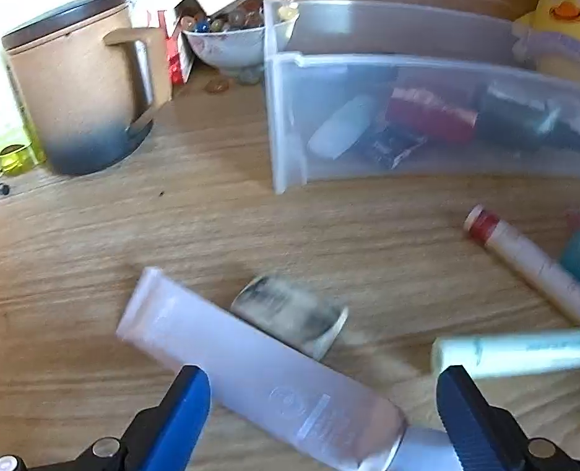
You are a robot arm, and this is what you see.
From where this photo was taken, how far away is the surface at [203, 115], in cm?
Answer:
28.5 centimetres
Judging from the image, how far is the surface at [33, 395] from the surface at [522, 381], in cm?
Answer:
20.7 centimetres
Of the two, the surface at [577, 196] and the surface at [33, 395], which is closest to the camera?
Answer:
the surface at [33, 395]
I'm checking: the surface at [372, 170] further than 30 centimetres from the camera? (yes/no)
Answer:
no
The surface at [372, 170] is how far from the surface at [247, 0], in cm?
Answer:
22.6 centimetres
